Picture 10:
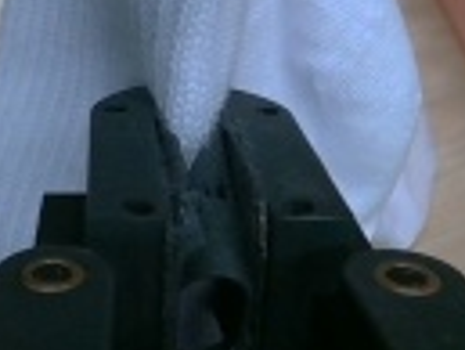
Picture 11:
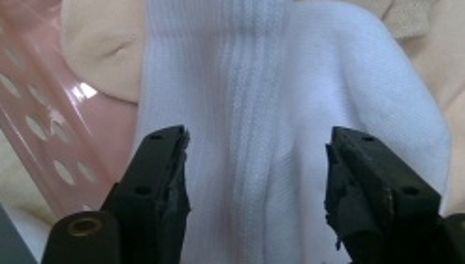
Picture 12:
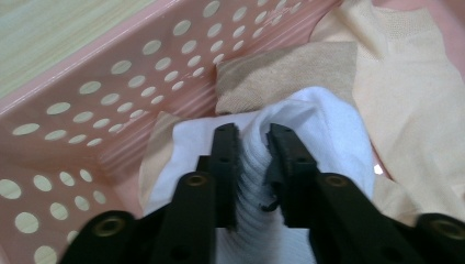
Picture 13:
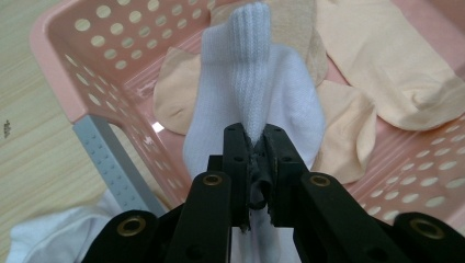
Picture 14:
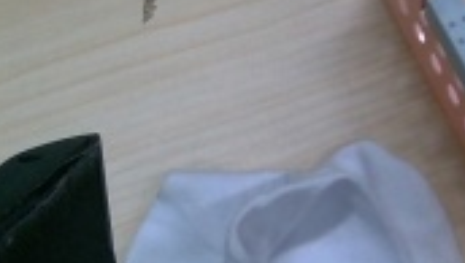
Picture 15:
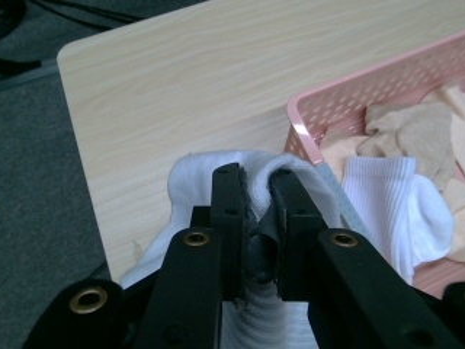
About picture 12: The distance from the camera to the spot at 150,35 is 9 centimeters.
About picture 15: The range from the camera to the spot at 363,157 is 31 centimeters.
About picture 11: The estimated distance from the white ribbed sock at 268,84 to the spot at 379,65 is 4 centimeters.
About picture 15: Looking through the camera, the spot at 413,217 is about 30 centimeters away.
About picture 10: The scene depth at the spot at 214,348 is 9 centimeters.
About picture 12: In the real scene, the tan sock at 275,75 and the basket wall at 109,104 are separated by 9 centimeters, point to point.
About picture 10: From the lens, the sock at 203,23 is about 9 centimeters away.
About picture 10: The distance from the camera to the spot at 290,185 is 9 centimeters.
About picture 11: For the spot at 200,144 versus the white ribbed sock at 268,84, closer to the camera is the white ribbed sock at 268,84.
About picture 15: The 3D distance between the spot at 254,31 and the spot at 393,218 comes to 29 centimeters.
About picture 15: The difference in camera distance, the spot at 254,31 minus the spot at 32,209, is -57 centimeters.
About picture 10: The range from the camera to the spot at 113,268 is 8 centimeters.
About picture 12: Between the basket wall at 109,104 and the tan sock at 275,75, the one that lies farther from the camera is the tan sock.
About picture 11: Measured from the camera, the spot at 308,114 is 11 centimeters away.
